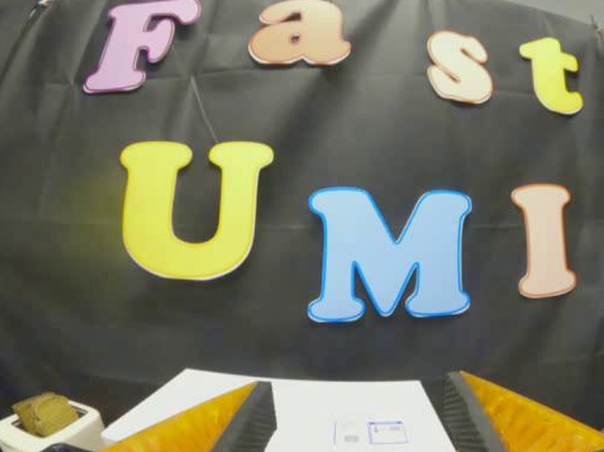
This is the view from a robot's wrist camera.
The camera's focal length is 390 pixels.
Q: depth of the point at column 384, row 333
(Unit: cm) Format: JSON
A: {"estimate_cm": 75.4}
Q: Check whether the point at column 585, row 39 lies at a greater depth than the point at column 313, row 407. Format: JSON
A: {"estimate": true}
Q: In three-dimensional space, how far apart are the point at column 384, row 333 and the point at column 157, row 68 in cm? Format: JSON
A: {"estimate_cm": 91.2}
Q: How far off is the point at column 114, row 289 from whoever took this picture in cm? Format: JSON
A: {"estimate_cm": 76.0}
Q: What's the distance to the point at column 157, row 68 from the camera position in cm? Format: JSON
A: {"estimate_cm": 86.6}
Q: How far away does the point at column 100, row 133 sit from the point where this was shot in cm? Format: JSON
A: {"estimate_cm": 82.0}
Q: If you stretched a string from the point at column 595, row 283 straight to the point at column 585, row 39, how long would it be in cm? Format: JSON
A: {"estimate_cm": 98.4}
